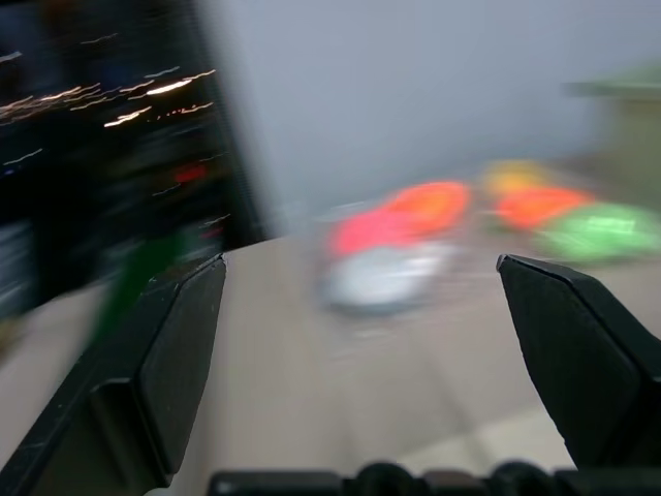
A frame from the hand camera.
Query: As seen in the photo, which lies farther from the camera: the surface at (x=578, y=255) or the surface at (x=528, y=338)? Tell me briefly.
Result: I'd go with the surface at (x=578, y=255).
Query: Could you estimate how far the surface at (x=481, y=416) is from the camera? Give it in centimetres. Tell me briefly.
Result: It's about 27.2 centimeters away.
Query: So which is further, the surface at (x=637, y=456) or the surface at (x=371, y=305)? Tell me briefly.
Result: The surface at (x=371, y=305), it's more distant.
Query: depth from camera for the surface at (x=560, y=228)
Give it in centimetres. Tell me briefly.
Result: 38.8 centimeters from the camera.
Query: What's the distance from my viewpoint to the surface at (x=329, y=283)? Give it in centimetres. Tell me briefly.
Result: Estimated at 42.5 centimeters.
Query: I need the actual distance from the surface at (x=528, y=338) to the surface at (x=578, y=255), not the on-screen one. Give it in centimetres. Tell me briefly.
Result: It's about 32.7 centimeters.
